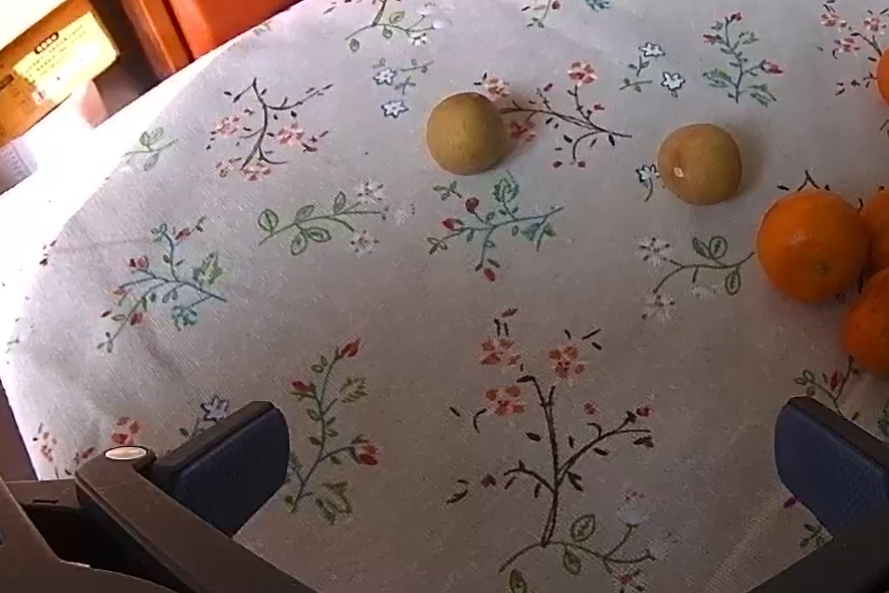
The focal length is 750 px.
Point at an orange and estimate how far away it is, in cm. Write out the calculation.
Pixel: (814, 236)
Opposite edges: (787, 293), (836, 195)
Apparent size = sqrt((836 - 787)^2 + (293 - 195)^2) = 110 px
Actual size ≈ 3.2 cm
Distance = focal length * actual size / apparent size = 750 * 3.2 / 110 = 21.8 cm
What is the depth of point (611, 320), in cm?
22.0
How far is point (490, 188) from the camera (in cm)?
25.2
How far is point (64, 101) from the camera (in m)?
0.40
